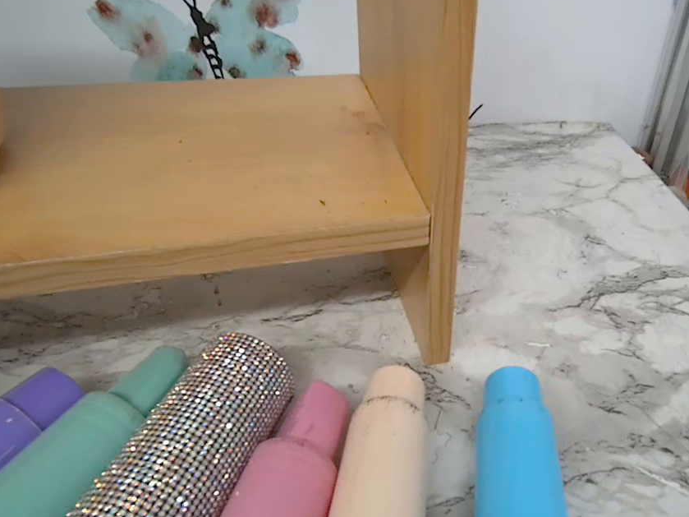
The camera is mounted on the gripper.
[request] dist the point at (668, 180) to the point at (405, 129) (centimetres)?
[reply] ~36.0 centimetres
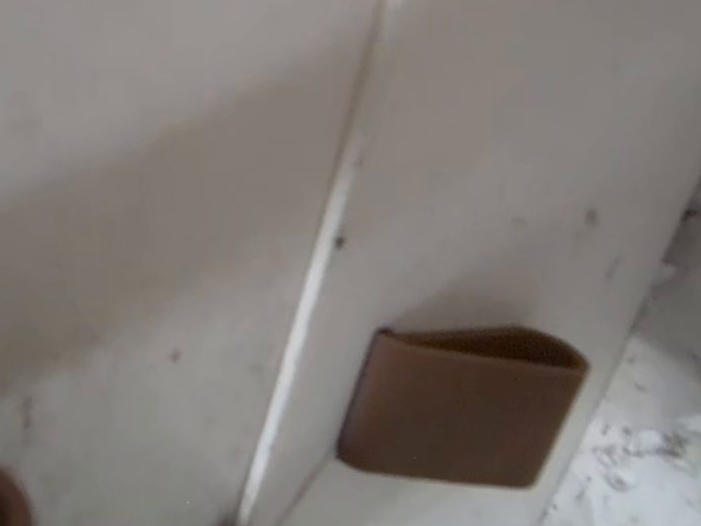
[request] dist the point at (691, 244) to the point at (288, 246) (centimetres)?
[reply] ~8.2 centimetres
